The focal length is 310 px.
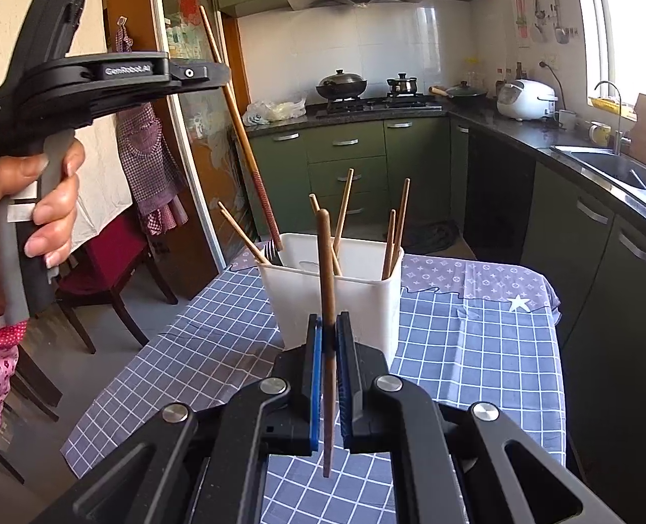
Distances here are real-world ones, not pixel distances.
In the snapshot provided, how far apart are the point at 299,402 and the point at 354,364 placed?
20mm

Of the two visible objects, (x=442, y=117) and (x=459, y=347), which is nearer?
(x=459, y=347)

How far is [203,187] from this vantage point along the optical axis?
1336 mm

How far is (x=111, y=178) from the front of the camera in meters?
1.05

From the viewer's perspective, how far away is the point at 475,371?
33.1 centimetres

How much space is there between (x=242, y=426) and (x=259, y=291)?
18.75 inches

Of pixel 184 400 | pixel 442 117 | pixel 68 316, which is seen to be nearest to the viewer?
pixel 184 400

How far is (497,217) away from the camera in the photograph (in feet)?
3.97

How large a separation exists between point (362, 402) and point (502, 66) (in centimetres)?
219.8

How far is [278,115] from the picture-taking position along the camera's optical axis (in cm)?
179.1

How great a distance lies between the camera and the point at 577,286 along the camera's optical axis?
0.68 meters

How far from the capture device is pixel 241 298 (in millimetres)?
521

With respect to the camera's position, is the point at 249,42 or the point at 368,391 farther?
the point at 249,42

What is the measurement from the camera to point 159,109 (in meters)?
1.06

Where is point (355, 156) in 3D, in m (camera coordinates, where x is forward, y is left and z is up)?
(1.730, -0.191, 0.612)

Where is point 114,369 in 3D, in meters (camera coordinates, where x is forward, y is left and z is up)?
(1.295, 1.088, -0.575)

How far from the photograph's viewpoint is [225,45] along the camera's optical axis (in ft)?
5.15

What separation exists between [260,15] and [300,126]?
100.4cm

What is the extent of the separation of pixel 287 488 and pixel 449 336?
0.898ft

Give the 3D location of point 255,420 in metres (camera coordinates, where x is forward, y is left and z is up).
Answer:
(0.066, 0.016, -0.038)

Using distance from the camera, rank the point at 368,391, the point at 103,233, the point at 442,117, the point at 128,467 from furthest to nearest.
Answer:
the point at 442,117 > the point at 103,233 > the point at 368,391 > the point at 128,467

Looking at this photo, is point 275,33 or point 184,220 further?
point 275,33

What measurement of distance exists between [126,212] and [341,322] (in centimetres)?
155.6
